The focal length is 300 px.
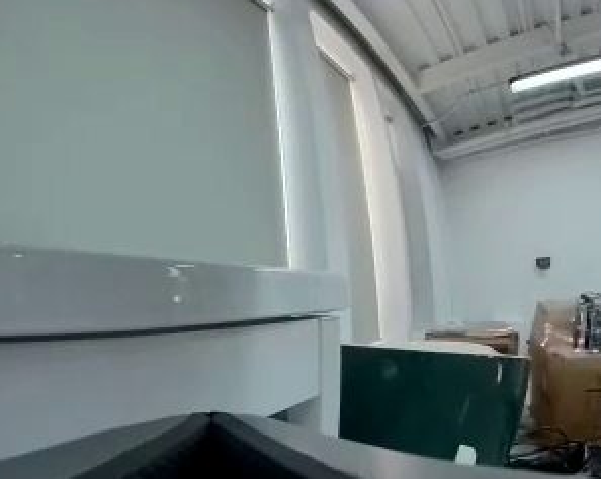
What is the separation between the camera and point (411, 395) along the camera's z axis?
469mm

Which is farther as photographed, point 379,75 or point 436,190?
point 436,190

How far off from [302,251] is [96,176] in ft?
3.120

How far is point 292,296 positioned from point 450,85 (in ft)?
12.435

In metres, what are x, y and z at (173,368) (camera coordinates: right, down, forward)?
(-0.090, 0.096, 0.198)

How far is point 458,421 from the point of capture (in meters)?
0.438

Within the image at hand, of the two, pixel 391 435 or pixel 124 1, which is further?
pixel 124 1

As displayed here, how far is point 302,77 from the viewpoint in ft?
5.295

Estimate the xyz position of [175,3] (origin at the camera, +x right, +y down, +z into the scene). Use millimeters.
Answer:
(-493, -1103, 1143)

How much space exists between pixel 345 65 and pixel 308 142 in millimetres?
1353

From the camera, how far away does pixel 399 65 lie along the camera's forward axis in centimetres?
269.7

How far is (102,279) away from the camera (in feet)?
0.498

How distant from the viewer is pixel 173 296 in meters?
0.195

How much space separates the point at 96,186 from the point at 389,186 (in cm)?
206.5

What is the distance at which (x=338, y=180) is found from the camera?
5.403ft

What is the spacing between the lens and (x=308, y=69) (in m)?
1.657

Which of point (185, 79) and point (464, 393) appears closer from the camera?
point (464, 393)
